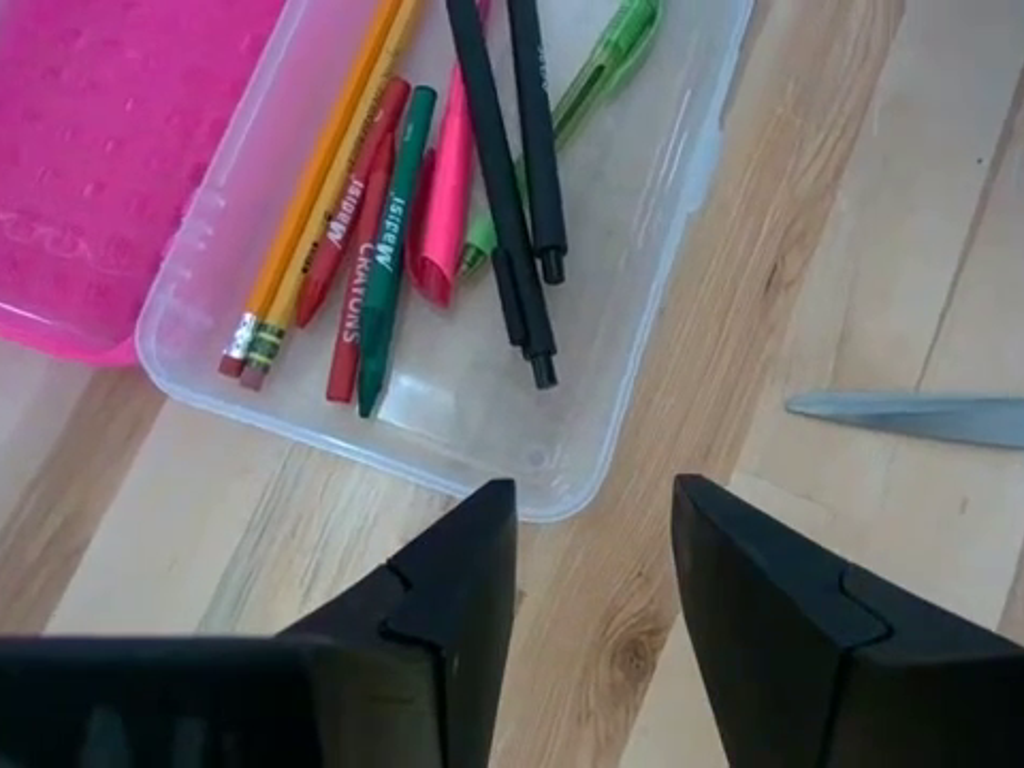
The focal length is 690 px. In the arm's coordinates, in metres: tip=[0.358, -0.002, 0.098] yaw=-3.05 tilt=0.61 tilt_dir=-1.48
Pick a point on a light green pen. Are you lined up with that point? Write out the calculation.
Light green pen: pixel (613, 62)
Spot straight below the gripper: (571, 540)
Offset right in the image ≈ 0.016 m
Offset up in the image ≈ 0.154 m
Image right, in the arm's axes = (cos(yaw), sin(yaw)) = (cos(-3.05), sin(-3.05)) = (-0.996, -0.091)
Image up, in the arm's axes = (-sin(yaw), cos(yaw)) = (0.091, -0.996)
Move = offset right × image right + offset up × image up = 0.016 × (-0.996, -0.091) + 0.154 × (0.091, -0.996) = (-0.002, -0.155) m
Goal = tip + move = (0.358, -0.002) + (-0.002, -0.155) = (0.356, -0.157) m
Distance to move = √((-0.002)² + (-0.155)²) = 0.155 m
Lined up (within 0.02 m)? 0.155 ≥ 0.02, so no
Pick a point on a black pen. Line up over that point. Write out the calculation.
Black pen: pixel (538, 190)
Spot straight below the gripper: (571, 540)
Offset right in the image ≈ -0.009 m
Offset up in the image ≈ 0.100 m
Image right, in the arm's axes = (cos(yaw), sin(yaw)) = (cos(-3.05), sin(-3.05)) = (-0.996, -0.091)
Image up, in the arm's axes = (-sin(yaw), cos(yaw)) = (0.091, -0.996)
Move = offset right × image right + offset up × image up = -0.009 × (-0.996, -0.091) + 0.100 × (0.091, -0.996) = (0.018, -0.099) m
Goal = tip + move = (0.358, -0.002) + (0.018, -0.099) = (0.376, -0.101) m
Distance to move = √(0.018² + (-0.099)²) = 0.101 m
Lined up before the move (within 0.02 m)? 0.101 ≥ 0.02, so no
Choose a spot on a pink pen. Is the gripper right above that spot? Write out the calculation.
Pink pen: pixel (453, 178)
Spot straight below the gripper: (571, 540)
Offset right in the image ≈ -0.036 m
Offset up in the image ≈ 0.111 m
Image right, in the arm's axes = (cos(yaw), sin(yaw)) = (cos(-3.05), sin(-3.05)) = (-0.996, -0.091)
Image up, in the arm's axes = (-sin(yaw), cos(yaw)) = (0.091, -0.996)
Move = offset right × image right + offset up × image up = -0.036 × (-0.996, -0.091) + 0.111 × (0.091, -0.996) = (0.046, -0.107) m
Goal = tip + move = (0.358, -0.002) + (0.046, -0.107) = (0.404, -0.109) m
Distance to move = √(0.046² + (-0.107)²) = 0.116 m
Lined up (within 0.02 m)? 0.116 ≥ 0.02, so no
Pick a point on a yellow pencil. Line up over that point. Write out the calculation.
Yellow pencil: pixel (267, 340)
Spot straight below the gripper: (571, 540)
Offset right in the image ≈ -0.093 m
Offset up in the image ≈ 0.060 m
Image right, in the arm's axes = (cos(yaw), sin(yaw)) = (cos(-3.05), sin(-3.05)) = (-0.996, -0.091)
Image up, in the arm's axes = (-sin(yaw), cos(yaw)) = (0.091, -0.996)
Move = offset right × image right + offset up × image up = -0.093 × (-0.996, -0.091) + 0.060 × (0.091, -0.996) = (0.098, -0.051) m
Goal = tip + move = (0.358, -0.002) + (0.098, -0.051) = (0.456, -0.053) m
Distance to move = √(0.098² + (-0.051)²) = 0.110 m
Lined up before the move (within 0.02 m)? 0.110 ≥ 0.02, so no
